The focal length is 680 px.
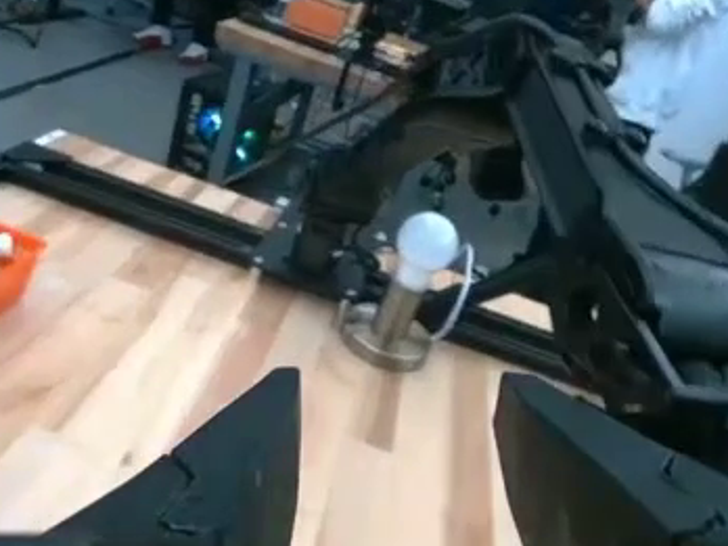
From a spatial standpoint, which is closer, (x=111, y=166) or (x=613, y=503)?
(x=613, y=503)

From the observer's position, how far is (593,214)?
0.29 meters

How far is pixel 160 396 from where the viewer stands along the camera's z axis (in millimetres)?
540

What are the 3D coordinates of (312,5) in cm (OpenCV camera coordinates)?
(-16.4, -84.7, 215.0)

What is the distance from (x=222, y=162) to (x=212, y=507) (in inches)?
87.71

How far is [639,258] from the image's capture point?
0.26 meters

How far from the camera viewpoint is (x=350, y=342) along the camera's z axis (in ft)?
2.27

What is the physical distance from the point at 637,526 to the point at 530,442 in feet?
0.09

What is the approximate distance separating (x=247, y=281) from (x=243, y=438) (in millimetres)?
675

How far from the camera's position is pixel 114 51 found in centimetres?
439.3

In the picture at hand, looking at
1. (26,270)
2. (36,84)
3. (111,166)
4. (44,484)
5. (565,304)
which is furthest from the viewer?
(36,84)

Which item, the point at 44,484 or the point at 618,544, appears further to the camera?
the point at 44,484

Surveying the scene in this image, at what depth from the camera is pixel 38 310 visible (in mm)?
584

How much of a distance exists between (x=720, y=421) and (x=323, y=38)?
2.10m

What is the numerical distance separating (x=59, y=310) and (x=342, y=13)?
5.859ft

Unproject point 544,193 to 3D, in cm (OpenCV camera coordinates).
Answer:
(8.9, -3.9, 33.8)

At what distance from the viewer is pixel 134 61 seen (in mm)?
4323

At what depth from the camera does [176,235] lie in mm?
764

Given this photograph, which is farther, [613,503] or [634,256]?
[634,256]

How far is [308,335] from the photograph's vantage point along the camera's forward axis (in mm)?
686

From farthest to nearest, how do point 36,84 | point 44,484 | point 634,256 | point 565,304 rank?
point 36,84 > point 44,484 > point 565,304 > point 634,256

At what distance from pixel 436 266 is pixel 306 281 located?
162 millimetres

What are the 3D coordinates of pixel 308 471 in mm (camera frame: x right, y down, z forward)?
(-43, 154, 521)
